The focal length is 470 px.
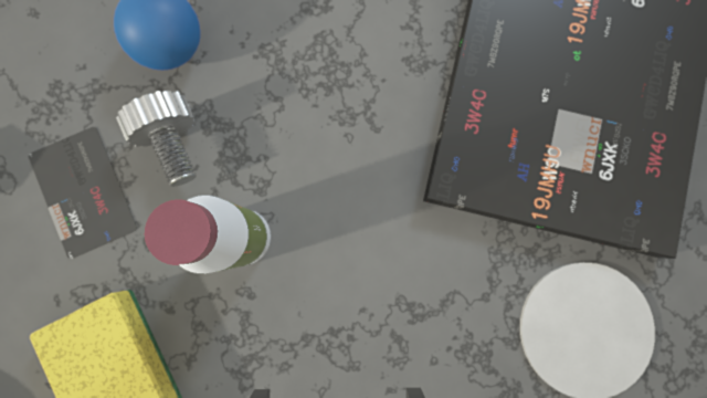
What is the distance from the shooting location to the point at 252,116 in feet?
1.176

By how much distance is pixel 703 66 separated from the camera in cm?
34.6

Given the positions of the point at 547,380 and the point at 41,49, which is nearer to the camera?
the point at 547,380

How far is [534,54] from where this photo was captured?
345 mm

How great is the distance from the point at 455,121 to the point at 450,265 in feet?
0.348

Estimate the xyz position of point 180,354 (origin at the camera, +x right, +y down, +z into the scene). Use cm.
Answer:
(-12.5, 11.2, 34.0)

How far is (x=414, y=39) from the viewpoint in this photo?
366 mm

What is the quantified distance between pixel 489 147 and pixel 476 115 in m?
0.025

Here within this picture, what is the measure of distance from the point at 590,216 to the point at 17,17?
17.88 inches

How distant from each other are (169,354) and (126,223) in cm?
10.0

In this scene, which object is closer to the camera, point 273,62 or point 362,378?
point 362,378

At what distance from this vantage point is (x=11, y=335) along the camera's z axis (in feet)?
1.115

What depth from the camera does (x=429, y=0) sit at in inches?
14.55

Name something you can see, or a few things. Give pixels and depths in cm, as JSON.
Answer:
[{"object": "bottle", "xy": [206, 233], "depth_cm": 21.6}, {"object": "coaster", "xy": [587, 331], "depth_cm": 34.2}, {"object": "ball", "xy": [157, 32], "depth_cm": 31.0}, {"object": "bolt", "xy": [161, 129], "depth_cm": 32.3}, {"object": "card", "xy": [82, 192], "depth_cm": 35.0}, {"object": "box", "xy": [576, 117], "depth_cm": 34.1}]

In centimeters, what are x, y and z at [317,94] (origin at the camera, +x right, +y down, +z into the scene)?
(-2.7, -8.0, 36.1)

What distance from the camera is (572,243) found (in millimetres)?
353

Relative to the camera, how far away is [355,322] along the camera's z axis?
345 mm
